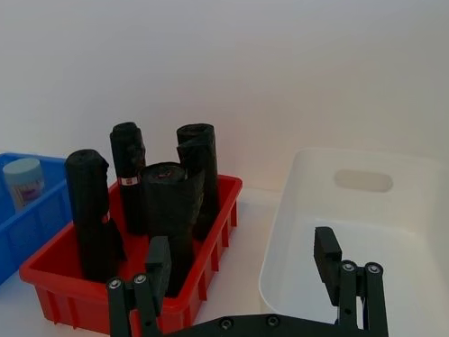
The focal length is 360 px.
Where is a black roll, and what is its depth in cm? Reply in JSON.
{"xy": [100, 244], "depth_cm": 39.5}
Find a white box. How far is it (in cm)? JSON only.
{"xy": [396, 212], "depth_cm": 49.2}
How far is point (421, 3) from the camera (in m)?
0.448
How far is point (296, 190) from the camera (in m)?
0.491
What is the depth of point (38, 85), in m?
0.679
